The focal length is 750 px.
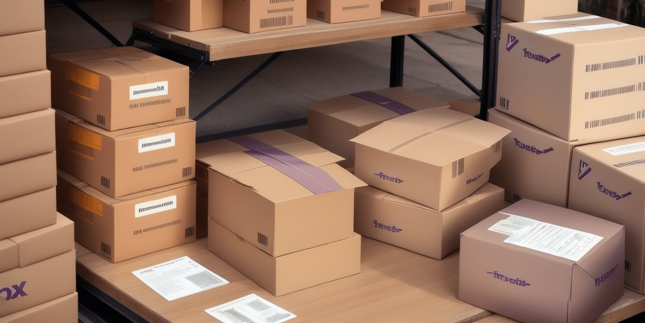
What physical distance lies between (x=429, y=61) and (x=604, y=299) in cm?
551

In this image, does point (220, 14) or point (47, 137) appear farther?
point (220, 14)

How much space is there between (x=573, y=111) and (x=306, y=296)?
3.60 feet

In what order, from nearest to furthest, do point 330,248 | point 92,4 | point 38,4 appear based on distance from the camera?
point 38,4 → point 330,248 → point 92,4

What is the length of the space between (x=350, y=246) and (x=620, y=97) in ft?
3.50

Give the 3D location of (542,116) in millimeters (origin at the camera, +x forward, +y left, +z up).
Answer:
(2693, -792, 162)

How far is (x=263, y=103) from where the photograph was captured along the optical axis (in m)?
5.96

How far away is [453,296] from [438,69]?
5084mm

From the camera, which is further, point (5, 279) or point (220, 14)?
point (220, 14)

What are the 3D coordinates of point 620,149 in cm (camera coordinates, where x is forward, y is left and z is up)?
(255, -102, 4)

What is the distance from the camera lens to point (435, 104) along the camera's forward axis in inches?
134

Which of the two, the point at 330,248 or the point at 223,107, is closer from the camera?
the point at 330,248

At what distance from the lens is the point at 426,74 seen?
7.07m

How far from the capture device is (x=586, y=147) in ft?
8.41

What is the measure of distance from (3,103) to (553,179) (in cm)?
183

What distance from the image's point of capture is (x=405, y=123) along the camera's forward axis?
2867mm

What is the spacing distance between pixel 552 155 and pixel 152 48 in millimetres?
5559

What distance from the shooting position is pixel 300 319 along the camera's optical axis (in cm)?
223

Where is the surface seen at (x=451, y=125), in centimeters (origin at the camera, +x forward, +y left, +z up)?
(285, -49, 14)

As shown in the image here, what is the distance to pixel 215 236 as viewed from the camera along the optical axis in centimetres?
264

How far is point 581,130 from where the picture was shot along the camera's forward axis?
8.45 feet

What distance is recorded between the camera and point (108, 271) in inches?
98.3

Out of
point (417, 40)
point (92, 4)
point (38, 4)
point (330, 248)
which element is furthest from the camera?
point (92, 4)
